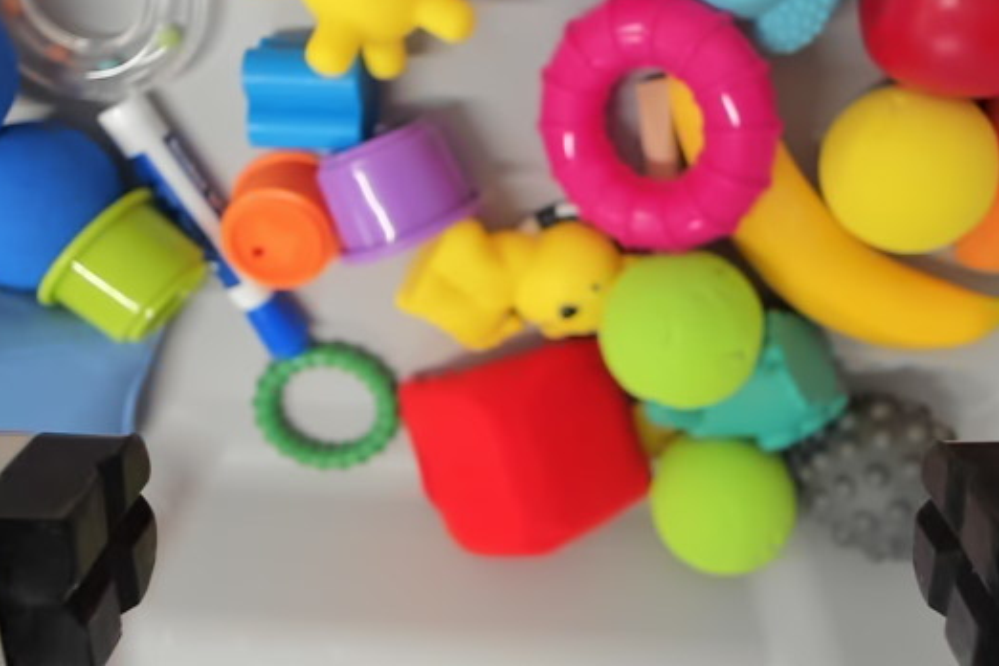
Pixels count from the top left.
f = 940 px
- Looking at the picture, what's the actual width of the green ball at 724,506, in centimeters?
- 6.2 cm
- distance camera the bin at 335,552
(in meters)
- 0.418 m
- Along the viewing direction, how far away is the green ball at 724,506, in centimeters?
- 38.6 cm
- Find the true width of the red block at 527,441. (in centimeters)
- 9.7 cm
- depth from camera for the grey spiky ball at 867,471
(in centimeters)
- 37.3 cm
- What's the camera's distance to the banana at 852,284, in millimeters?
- 363 mm
